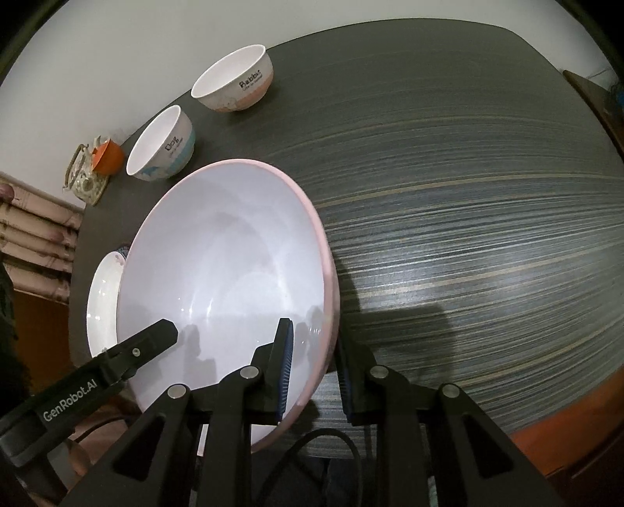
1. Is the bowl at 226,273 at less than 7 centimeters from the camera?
nope
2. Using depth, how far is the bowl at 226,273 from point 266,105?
approximately 22.3 centimeters
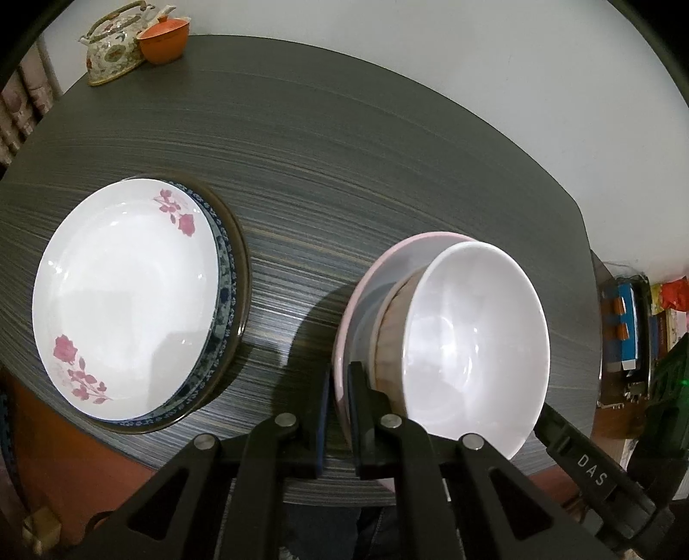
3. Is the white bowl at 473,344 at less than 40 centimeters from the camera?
yep
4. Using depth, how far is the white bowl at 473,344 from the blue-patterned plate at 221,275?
approximately 16.7 centimeters
